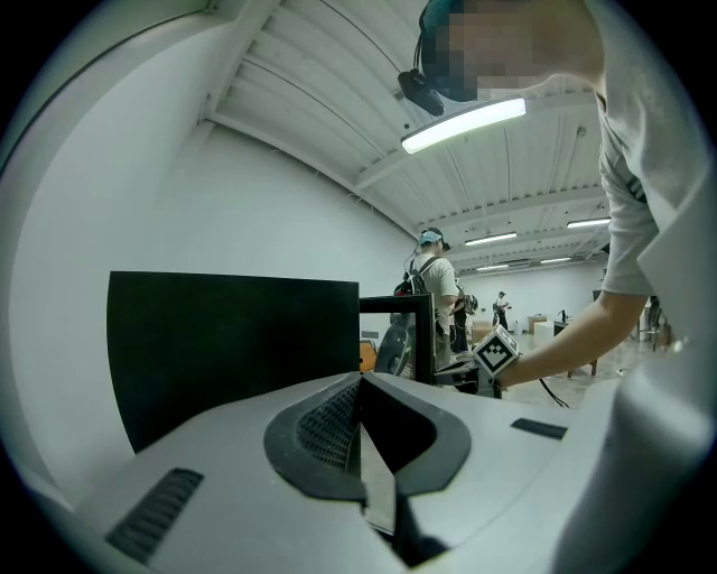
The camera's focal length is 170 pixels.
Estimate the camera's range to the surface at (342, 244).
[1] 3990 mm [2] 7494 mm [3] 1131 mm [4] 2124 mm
4

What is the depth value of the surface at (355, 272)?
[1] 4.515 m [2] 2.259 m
2

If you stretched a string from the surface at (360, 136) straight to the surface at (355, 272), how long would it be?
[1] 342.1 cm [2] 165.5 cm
2

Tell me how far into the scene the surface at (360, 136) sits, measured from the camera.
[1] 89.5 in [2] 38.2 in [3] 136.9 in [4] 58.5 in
4

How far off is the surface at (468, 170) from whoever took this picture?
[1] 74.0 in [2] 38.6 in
1

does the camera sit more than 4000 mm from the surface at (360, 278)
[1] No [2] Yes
1

